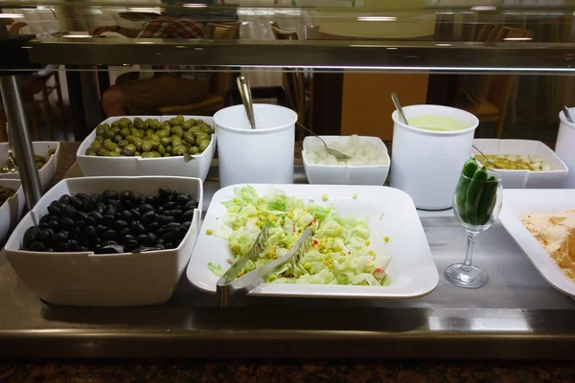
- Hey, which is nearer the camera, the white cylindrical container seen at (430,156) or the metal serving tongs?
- the metal serving tongs
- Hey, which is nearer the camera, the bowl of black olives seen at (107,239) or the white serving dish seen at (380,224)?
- the bowl of black olives
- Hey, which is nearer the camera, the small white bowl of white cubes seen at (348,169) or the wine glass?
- the wine glass
